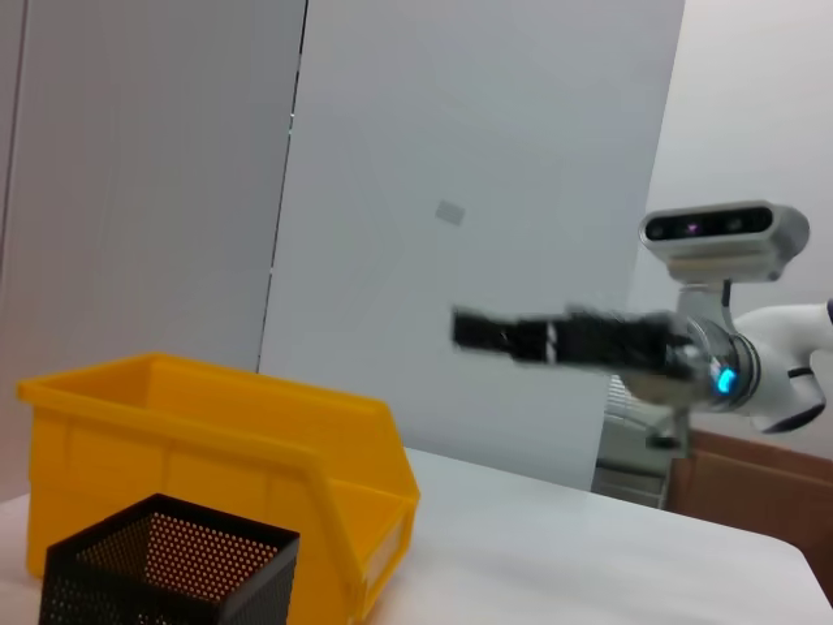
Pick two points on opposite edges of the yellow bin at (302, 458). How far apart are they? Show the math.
True size ≈ 23.9 cm
Opposite edges: (31, 452), (411, 524)
Size in the image = √((411 − 31)² + (524 − 452)²) = 387 px
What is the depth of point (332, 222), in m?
0.91
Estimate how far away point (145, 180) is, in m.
0.67
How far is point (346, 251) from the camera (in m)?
0.91
